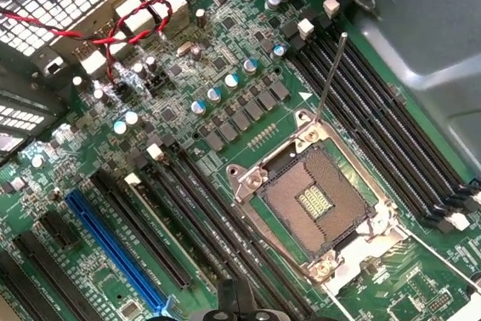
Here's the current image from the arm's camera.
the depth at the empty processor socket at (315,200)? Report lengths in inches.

8.4 inches.

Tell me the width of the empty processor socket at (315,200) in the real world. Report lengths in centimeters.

4.9 centimeters.

